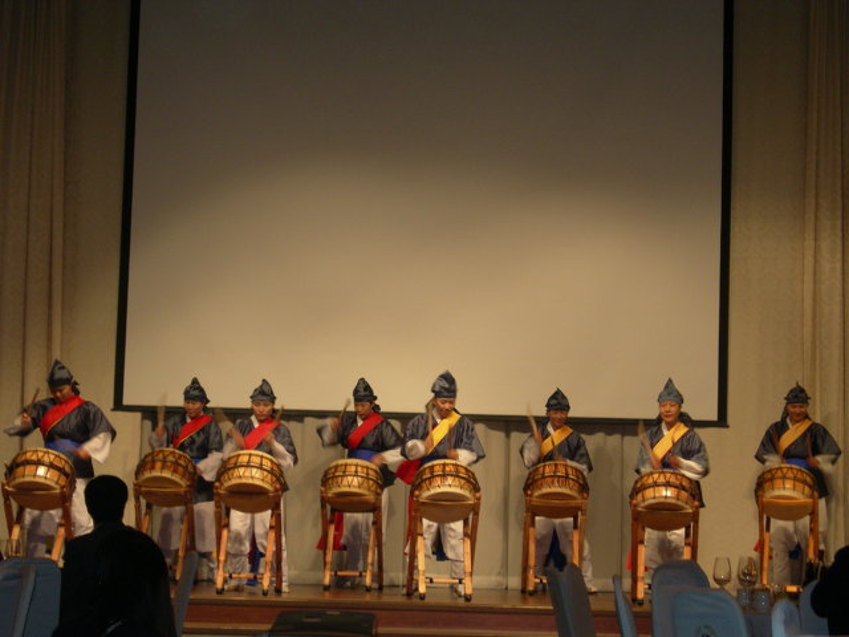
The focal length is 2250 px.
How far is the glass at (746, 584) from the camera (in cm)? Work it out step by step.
Endpoints: (747, 555), (747, 606)
Real size ≈ 20.8 cm
Size in pixels = 606 - 555 = 51 px
Depth = focal length × real size / size in pixels = 2250 × 20.8 / 51 = 917.6 cm
